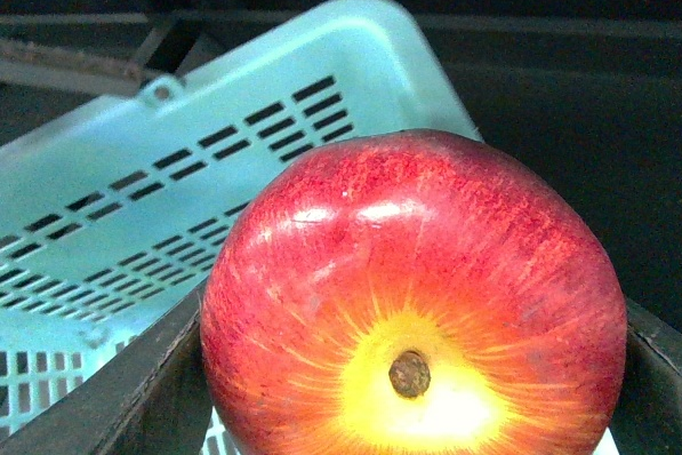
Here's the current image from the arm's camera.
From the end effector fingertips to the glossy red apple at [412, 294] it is 3.8cm.
